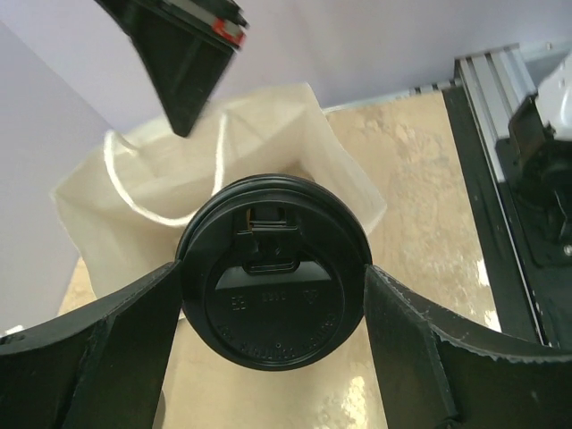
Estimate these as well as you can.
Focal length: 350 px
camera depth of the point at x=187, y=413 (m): 0.462
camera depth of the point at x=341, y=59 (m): 0.618
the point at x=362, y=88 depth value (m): 0.667
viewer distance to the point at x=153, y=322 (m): 0.107
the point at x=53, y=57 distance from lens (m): 0.653
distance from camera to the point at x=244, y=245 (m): 0.139
